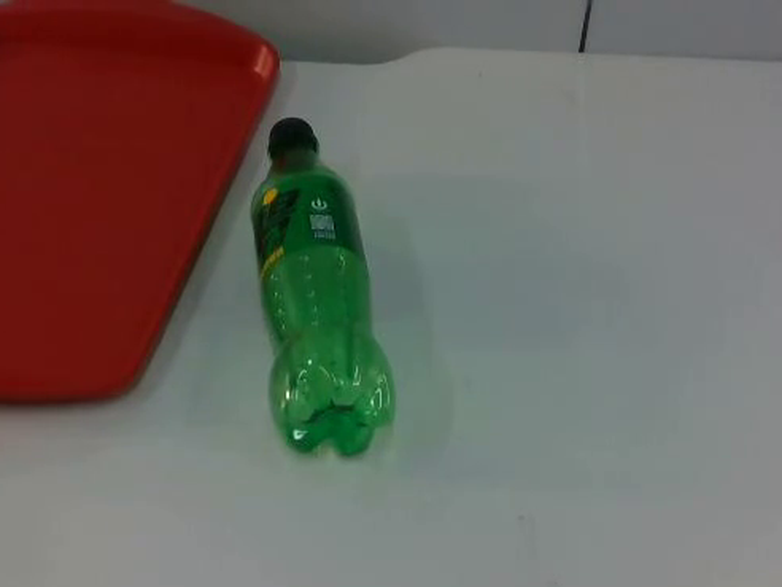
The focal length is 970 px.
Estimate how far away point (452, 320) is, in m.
0.549
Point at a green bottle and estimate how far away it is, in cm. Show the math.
Location: (332, 388)
Edge pixels: (262, 292), (367, 281)
Size in pixels = sqrt((367 - 262)**2 + (292 - 281)**2) = 106 px
True size ~ 5.5 cm
Distance = focal length * true size / size in pixels = 970 * 5.5 / 106 = 50.3 cm
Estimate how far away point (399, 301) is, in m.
0.560
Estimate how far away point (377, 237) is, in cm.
59.6
